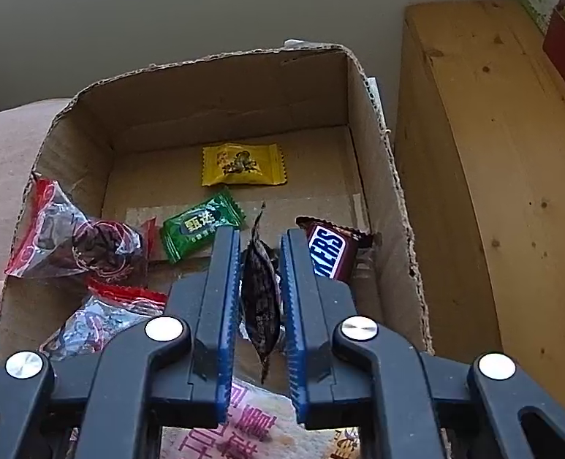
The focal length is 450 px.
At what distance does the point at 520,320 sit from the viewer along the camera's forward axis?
1.468ft

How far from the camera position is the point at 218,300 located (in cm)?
9.2

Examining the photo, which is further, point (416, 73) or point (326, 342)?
point (416, 73)

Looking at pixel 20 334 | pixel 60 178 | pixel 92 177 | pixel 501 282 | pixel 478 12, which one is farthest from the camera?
pixel 478 12

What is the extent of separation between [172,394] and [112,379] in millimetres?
10

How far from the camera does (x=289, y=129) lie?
0.269 metres

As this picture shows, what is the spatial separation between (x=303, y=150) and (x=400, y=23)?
57.4 cm

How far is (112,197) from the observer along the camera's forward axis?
26.8cm

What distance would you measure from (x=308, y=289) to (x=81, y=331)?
115 millimetres

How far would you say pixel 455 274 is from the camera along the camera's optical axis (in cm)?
58.6

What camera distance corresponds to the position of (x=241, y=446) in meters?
0.158

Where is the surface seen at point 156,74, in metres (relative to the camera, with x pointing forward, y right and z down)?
(0.231, -0.070, -0.084)

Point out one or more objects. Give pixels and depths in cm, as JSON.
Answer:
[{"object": "wooden bench", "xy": [544, 251], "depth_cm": 47.3}, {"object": "open cardboard box", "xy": [368, 120], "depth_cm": 20.6}, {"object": "dark snack packet", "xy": [260, 295], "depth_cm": 12.2}, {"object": "green candy", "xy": [198, 231], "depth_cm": 23.9}, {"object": "yellow candy", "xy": [242, 165], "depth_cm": 25.1}]

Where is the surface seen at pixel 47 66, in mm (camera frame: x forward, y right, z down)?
(747, -457, -299)

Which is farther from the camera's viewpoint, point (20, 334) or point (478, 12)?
point (478, 12)

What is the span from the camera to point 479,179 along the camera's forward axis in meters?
0.528

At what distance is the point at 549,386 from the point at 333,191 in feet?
1.204

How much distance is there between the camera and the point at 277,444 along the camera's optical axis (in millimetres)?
157
